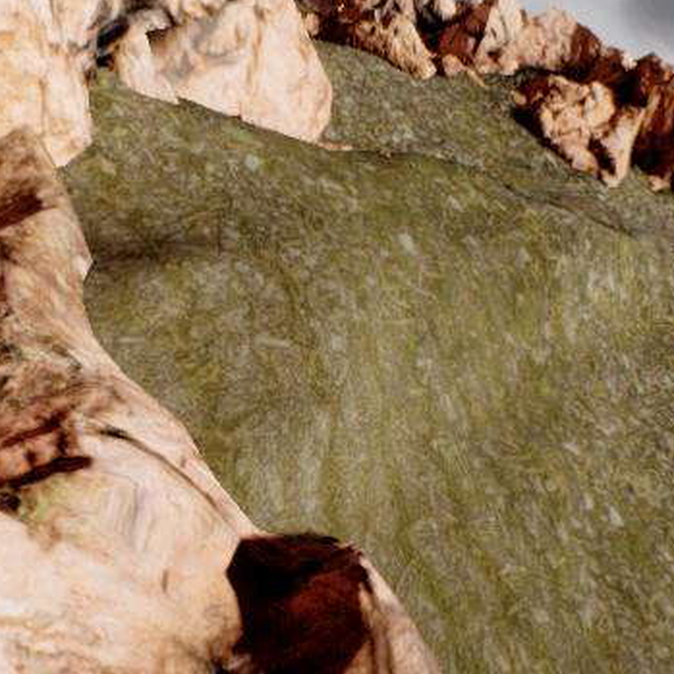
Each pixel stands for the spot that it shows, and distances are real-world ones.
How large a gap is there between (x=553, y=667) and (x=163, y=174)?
20055 mm

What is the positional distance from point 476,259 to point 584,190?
3562cm

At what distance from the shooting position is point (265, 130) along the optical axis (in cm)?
2871

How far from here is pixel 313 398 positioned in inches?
670

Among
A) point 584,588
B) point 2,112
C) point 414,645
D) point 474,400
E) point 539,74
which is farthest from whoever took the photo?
point 539,74

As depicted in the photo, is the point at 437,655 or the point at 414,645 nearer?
the point at 414,645

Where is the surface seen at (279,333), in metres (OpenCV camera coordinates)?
(-1.69, 0.00, 17.66)

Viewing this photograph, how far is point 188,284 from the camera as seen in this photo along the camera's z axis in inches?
666

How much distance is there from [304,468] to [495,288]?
18.0 metres

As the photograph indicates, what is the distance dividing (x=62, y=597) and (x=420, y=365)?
639 inches

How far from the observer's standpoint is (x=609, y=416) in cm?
3235

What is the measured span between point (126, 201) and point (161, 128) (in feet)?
16.1

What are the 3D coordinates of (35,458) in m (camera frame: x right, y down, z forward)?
(-5.17, 2.11, 10.09)

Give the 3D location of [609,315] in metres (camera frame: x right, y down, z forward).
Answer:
(16.52, -0.95, 39.52)

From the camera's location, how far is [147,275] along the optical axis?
16.4m

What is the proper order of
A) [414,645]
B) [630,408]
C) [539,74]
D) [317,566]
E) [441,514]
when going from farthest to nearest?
1. [539,74]
2. [630,408]
3. [441,514]
4. [317,566]
5. [414,645]

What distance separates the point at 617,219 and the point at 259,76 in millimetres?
39879

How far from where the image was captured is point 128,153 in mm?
21360

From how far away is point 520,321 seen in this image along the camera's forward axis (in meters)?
31.0

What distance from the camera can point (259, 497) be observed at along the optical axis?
569 inches

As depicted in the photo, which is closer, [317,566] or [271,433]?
[317,566]

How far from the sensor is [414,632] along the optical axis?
37.5ft
